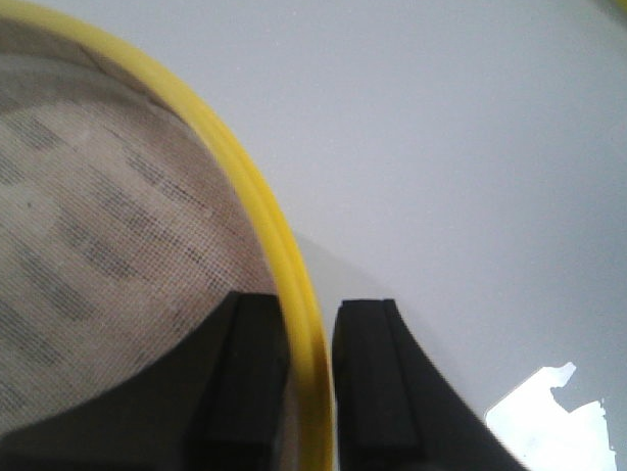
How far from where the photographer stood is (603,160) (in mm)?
257

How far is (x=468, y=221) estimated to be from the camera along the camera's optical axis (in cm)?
25.1

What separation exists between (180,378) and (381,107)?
215mm

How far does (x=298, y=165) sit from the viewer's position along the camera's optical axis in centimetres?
25.9

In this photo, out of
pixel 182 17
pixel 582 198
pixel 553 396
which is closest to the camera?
pixel 553 396

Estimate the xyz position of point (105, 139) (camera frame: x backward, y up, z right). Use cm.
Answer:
(-15.6, 3.0, -6.4)

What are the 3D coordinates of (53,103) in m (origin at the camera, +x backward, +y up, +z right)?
(-0.159, 0.042, -0.082)

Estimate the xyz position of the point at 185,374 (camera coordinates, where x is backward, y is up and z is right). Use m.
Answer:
(-0.081, -0.022, -0.020)

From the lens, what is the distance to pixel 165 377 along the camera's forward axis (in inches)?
3.19

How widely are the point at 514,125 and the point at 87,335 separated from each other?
0.224 m

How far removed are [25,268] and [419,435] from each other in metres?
0.128

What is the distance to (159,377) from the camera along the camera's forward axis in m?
0.081

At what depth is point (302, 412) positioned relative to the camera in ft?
0.335

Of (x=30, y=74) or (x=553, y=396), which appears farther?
(x=553, y=396)

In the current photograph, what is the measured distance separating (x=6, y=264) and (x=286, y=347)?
0.100 meters

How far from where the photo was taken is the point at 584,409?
22.9cm

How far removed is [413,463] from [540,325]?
0.194 meters

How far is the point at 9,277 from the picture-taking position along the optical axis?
0.493 ft

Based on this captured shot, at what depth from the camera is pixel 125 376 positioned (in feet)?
0.469

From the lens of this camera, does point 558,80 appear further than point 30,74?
Yes

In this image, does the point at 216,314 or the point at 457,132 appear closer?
the point at 216,314

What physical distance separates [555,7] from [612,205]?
0.389ft

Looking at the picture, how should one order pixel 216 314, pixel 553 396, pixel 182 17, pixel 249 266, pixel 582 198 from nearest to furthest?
1. pixel 216 314
2. pixel 249 266
3. pixel 553 396
4. pixel 582 198
5. pixel 182 17
